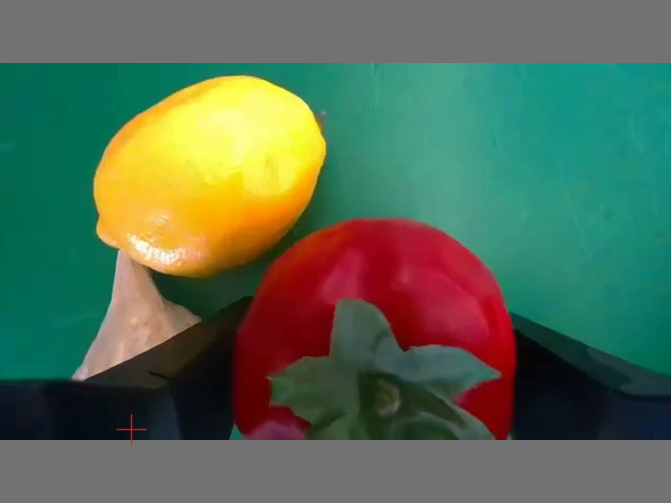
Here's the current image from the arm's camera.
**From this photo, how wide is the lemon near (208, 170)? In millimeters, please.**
roughly 48 mm

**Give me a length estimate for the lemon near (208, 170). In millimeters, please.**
roughly 72 mm

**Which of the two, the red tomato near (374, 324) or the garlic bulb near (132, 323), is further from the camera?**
the garlic bulb

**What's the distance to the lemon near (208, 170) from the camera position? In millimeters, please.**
roughly 85 mm

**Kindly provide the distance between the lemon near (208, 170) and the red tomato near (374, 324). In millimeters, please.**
roughly 57 mm

